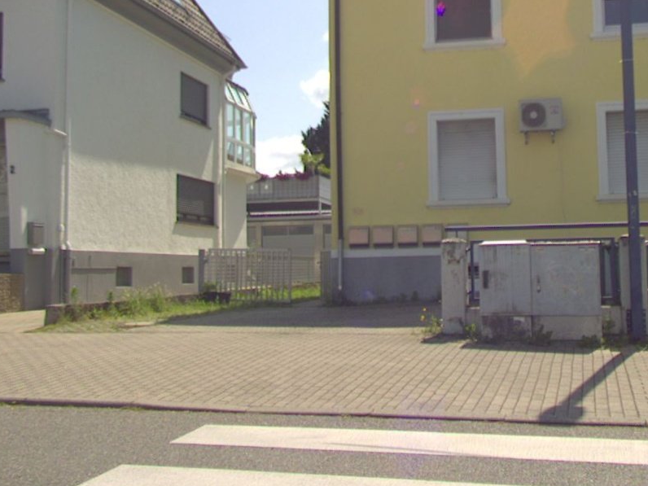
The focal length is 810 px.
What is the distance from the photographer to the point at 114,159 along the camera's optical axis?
2012 cm

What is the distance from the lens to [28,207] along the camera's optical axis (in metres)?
17.2

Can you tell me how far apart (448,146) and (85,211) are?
8.57 metres

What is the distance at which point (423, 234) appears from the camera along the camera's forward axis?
15479mm

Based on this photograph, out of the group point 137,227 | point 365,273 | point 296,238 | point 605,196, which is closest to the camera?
point 605,196

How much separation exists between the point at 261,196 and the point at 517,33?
87.4 ft

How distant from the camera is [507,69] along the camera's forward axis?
15.3 m

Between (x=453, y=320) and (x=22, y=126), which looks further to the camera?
(x=22, y=126)

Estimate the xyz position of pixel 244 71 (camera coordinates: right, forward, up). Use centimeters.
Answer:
(-259, 2687, 552)

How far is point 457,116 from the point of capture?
15.5 metres

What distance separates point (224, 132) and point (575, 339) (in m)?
18.6

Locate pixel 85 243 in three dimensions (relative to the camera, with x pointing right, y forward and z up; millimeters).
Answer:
(-5379, 18999, 26)

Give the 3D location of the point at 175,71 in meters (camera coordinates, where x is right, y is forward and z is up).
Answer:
(-4.19, 23.32, 4.77)

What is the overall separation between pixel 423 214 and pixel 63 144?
8.18 m

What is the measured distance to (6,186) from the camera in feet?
56.7

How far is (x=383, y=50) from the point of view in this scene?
15.9 metres

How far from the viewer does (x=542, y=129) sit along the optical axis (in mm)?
14609

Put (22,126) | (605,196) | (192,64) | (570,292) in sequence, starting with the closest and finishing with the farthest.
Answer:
(570,292) → (605,196) → (22,126) → (192,64)

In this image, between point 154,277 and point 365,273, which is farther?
point 154,277

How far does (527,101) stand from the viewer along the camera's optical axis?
14.7m

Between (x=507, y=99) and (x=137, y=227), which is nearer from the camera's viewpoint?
(x=507, y=99)

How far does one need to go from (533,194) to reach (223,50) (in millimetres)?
13975

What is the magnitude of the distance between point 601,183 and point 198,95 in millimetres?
13910
